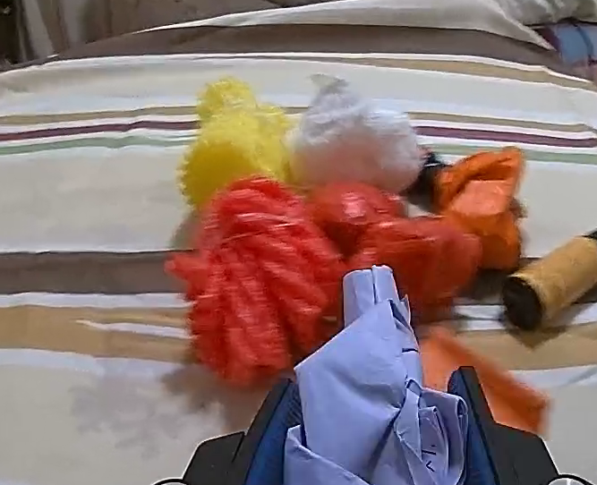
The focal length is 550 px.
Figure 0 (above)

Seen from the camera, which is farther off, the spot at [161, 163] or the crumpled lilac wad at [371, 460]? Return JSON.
{"result": "spot at [161, 163]"}
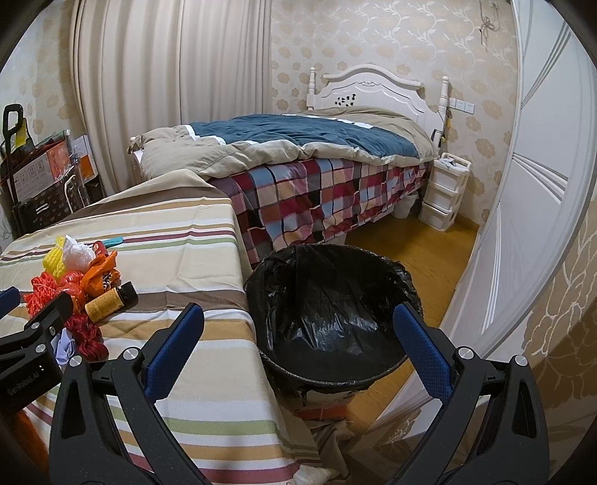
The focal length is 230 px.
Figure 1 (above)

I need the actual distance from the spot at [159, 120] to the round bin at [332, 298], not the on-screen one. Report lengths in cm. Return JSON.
{"result_cm": 206.6}
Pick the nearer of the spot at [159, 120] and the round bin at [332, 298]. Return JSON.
{"result": "round bin at [332, 298]"}
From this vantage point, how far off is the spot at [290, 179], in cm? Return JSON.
{"result_cm": 69.5}
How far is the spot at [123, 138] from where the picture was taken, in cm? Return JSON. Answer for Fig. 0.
{"result_cm": 32.9}
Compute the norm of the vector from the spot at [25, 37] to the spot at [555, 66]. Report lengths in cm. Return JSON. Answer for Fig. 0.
{"result_cm": 180.7}
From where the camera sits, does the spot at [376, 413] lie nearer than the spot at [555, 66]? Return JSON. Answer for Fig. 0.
{"result": true}
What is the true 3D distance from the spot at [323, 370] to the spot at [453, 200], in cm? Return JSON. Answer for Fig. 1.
{"result_cm": 167.1}
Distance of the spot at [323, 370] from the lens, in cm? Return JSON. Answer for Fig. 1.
{"result_cm": 31.9}
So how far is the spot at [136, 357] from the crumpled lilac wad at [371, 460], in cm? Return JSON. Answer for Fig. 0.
{"result_cm": 13.0}
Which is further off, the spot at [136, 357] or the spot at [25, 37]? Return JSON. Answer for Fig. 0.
{"result": "spot at [25, 37]"}
